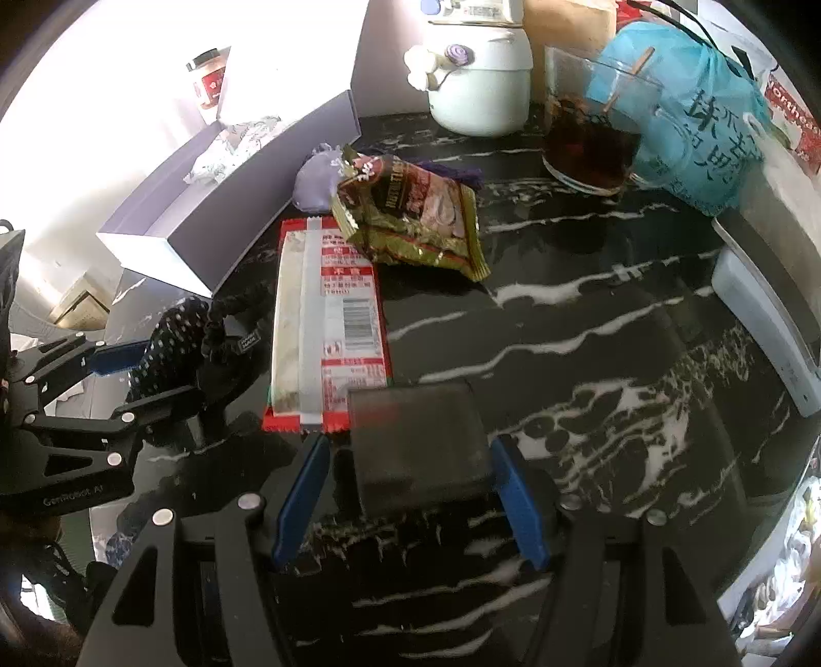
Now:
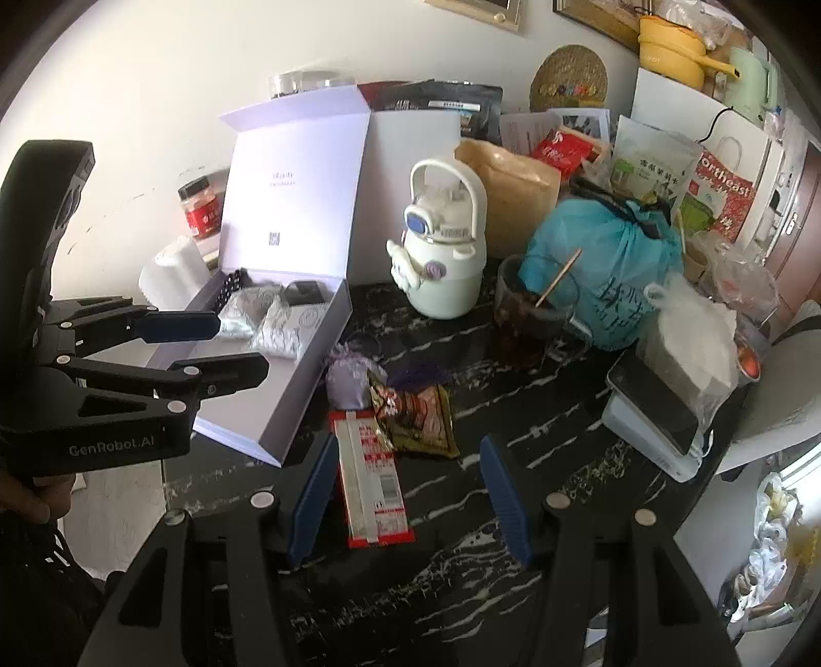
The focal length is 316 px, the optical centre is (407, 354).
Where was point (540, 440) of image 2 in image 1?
[629, 287]
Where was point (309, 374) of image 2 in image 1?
[275, 179]
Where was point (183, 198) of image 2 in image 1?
[191, 69]
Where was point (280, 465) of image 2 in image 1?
[210, 294]
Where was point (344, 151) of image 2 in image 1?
out of view
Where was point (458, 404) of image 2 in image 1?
[495, 216]
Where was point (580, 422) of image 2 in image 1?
[684, 279]
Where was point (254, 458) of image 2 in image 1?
[187, 294]
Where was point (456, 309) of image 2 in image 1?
[493, 115]
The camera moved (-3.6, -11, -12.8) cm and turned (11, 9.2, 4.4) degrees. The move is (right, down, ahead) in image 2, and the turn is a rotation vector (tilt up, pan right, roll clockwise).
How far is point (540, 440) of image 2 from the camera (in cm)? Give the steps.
Match in image 1: (629, 287)
Lens distortion: too large to triangulate
Depth by eye ≈ 30.8 cm
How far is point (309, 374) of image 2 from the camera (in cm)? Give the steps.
Match in image 1: (275, 179)
Lens distortion: too large to triangulate
Depth by eye ≈ 33.2 cm
